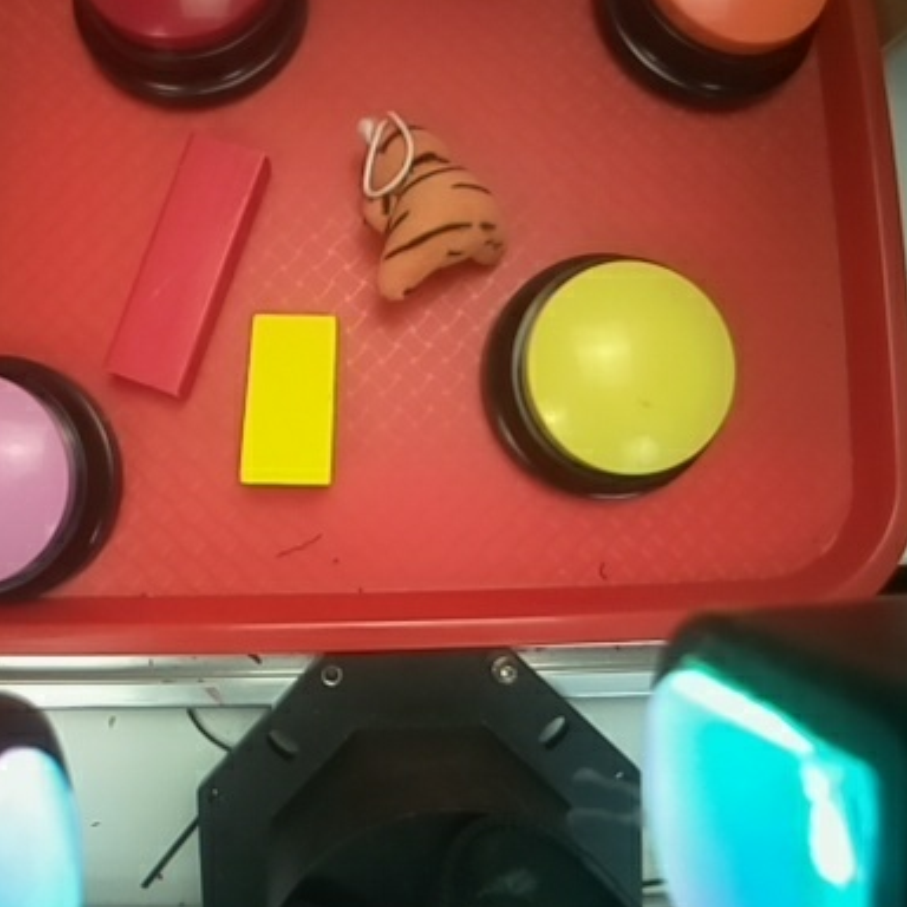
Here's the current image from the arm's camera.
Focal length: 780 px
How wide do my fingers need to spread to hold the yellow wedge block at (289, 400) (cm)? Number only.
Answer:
3.0
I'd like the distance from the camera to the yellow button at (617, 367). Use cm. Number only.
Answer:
24.6
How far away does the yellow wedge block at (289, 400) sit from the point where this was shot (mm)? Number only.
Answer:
261
